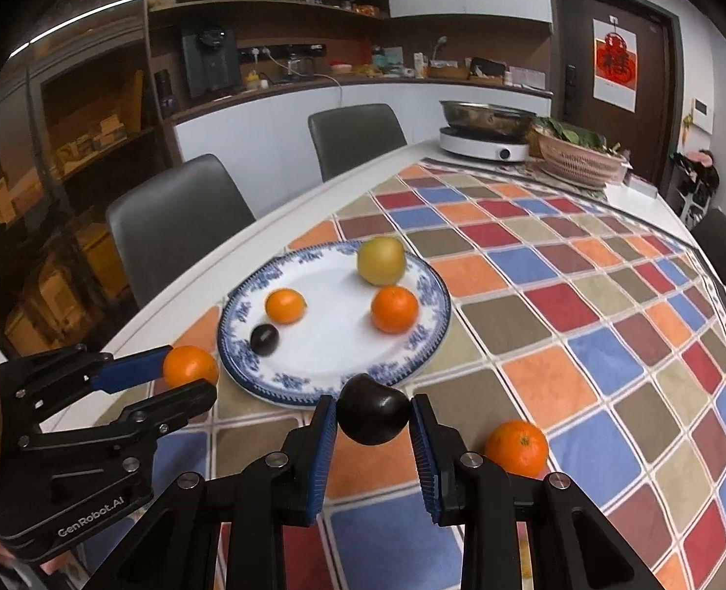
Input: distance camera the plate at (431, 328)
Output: ~0.239 m
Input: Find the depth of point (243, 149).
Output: ~0.886 m
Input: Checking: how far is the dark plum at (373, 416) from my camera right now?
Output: ~0.106 m
